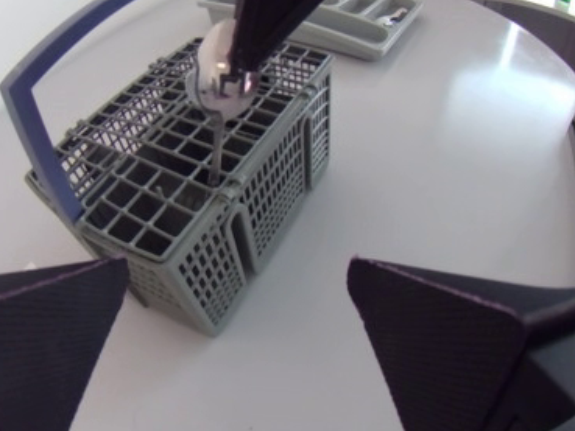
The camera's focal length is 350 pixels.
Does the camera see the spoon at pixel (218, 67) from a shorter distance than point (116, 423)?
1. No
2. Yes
2
